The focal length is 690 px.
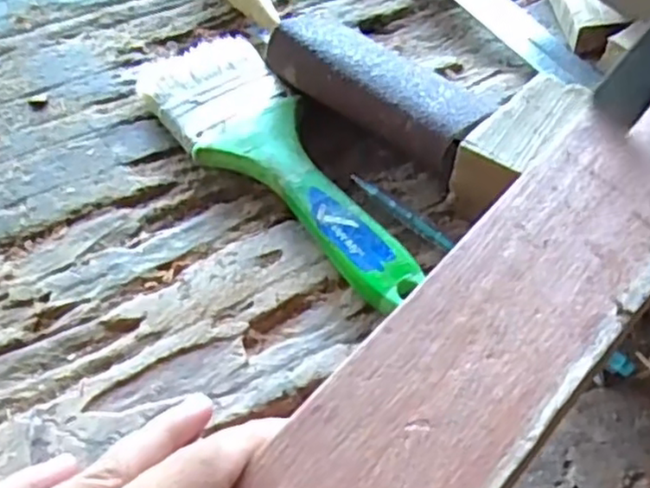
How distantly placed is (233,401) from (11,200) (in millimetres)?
147

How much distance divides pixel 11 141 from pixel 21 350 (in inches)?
4.63

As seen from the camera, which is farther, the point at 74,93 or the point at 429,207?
the point at 74,93

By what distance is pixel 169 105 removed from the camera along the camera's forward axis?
1.091 ft

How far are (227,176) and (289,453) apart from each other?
17.1cm

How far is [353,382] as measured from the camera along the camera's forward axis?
0.20 metres

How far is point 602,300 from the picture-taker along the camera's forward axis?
206mm

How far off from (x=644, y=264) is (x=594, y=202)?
0.087ft

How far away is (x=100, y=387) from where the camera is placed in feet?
0.86

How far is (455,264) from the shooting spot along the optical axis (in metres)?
0.22

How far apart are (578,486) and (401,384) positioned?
0.09 metres

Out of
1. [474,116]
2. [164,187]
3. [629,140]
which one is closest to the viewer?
[629,140]

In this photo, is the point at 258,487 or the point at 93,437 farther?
the point at 93,437

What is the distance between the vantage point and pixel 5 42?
0.38 m

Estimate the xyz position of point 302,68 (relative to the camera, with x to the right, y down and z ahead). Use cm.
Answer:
(-1.0, -8.1, 31.9)

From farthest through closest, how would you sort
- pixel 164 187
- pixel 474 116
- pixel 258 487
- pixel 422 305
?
1. pixel 164 187
2. pixel 474 116
3. pixel 422 305
4. pixel 258 487

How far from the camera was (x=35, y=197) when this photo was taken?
0.32 m

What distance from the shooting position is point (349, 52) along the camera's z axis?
31.0 cm

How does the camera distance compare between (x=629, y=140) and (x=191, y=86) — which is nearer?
(x=629, y=140)

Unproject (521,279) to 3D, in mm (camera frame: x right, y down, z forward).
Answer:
(61, 11, 212)

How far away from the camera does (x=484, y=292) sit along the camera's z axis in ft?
0.69

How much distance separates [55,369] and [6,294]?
0.04 m

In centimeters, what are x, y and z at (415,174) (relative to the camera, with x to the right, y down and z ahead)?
(4.2, -3.3, 32.3)
